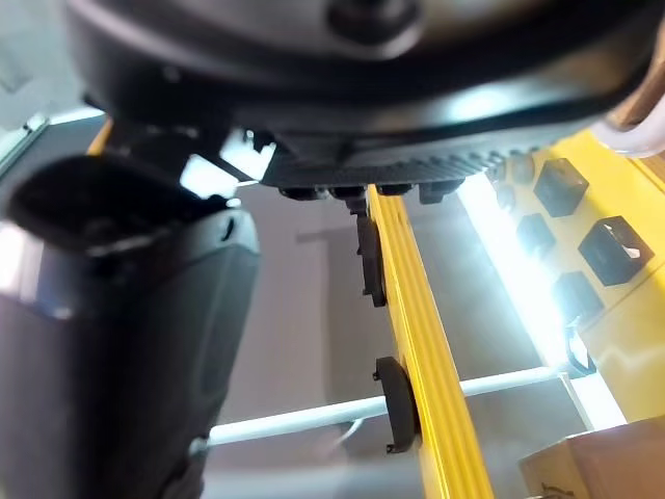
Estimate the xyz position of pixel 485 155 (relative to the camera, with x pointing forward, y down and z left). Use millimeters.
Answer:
(65, -21, -30)

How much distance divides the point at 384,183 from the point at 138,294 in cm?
6.8

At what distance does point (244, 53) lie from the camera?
0.141ft

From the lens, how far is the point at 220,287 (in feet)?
0.21

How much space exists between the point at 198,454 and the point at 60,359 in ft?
0.15

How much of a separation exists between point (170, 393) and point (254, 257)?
0.112ft

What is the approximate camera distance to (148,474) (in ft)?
0.18

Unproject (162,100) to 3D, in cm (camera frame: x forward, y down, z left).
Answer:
(4.8, -2.4, 2.7)

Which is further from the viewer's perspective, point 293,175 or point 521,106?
point 293,175

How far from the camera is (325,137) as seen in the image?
61mm

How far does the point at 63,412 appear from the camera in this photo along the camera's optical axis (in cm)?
4.2

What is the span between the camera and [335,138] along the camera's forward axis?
62 mm

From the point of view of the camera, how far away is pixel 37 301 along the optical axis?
0.123 ft

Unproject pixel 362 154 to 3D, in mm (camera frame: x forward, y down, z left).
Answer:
(69, -23, -5)

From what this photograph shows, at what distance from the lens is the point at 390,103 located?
5.0 cm

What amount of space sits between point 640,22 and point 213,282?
0.08 meters

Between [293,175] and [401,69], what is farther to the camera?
[293,175]

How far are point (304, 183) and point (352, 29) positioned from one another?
0.05 m

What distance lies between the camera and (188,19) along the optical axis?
4.1cm

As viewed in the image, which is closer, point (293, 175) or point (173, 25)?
point (173, 25)
